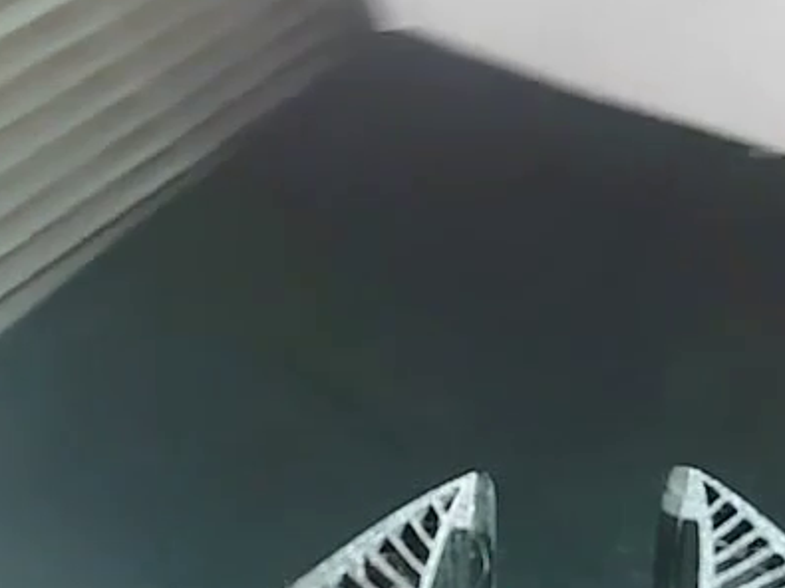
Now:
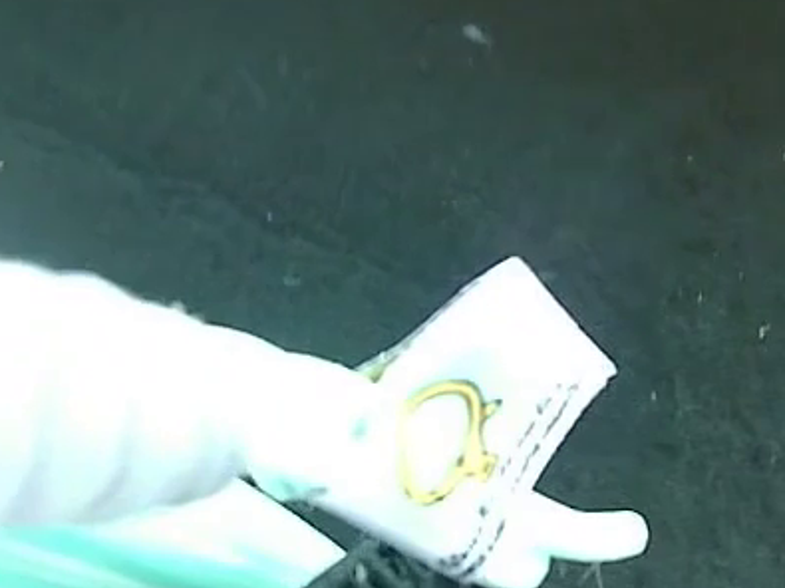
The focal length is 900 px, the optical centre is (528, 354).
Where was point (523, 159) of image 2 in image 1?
out of view
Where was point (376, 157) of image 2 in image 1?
out of view
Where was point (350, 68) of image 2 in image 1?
hidden
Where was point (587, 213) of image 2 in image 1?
out of view
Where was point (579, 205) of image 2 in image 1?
out of view
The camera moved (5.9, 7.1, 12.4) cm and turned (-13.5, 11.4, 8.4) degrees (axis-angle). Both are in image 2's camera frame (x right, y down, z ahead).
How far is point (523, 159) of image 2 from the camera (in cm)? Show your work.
Match in image 1: out of view, so can't triangulate
Depth ≈ 30.3 cm
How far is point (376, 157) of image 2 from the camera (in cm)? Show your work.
Match in image 1: out of view, so can't triangulate
Depth ≈ 31.2 cm
